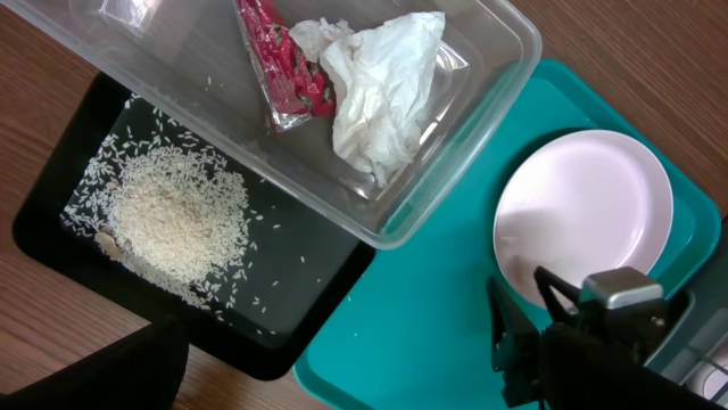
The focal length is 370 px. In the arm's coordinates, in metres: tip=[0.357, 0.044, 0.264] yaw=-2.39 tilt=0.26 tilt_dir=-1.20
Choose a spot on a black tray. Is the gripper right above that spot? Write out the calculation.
Black tray: pixel (262, 353)
Spot straight below the gripper: (336, 182)
Offset right in the image: about -0.079 m
Offset up in the image: about -0.182 m
Image right, in the arm's axes = (cos(yaw), sin(yaw)) = (cos(-2.39), sin(-2.39)) = (-0.731, -0.683)
Image up, in the arm's axes = (-sin(yaw), cos(yaw)) = (0.683, -0.731)
Move = offset right * image right + offset up * image up = -0.079 * (-0.731, -0.683) + (-0.182) * (0.683, -0.731) = (-0.067, 0.187) m
Goal = tip + move = (0.357, 0.044) + (-0.067, 0.187) = (0.290, 0.231) m
Distance to move = sqrt((-0.067)^2 + 0.187^2) = 0.199 m
Lined up (within 0.02 m)? 0.199 >= 0.02, so no
